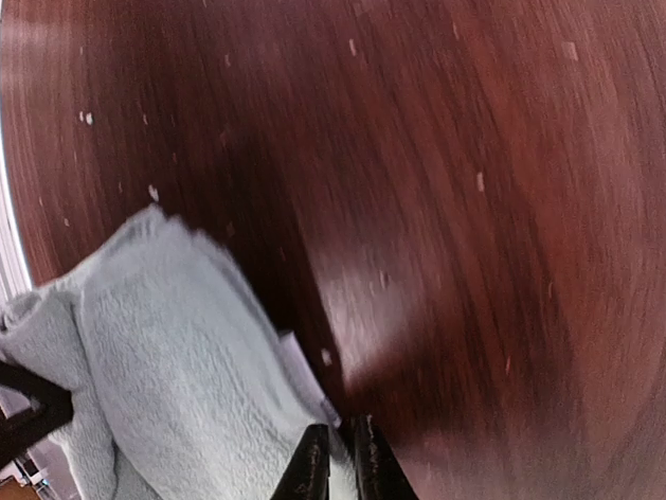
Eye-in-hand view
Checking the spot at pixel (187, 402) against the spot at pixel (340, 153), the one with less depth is the spot at pixel (340, 153).
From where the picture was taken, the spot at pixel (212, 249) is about 9.7 cm away.
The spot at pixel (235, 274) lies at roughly 9.5 cm from the camera.
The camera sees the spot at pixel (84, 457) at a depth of 11.8 cm.
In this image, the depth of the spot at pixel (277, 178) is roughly 8.4 cm.
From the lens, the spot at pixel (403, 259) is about 7.6 cm away.
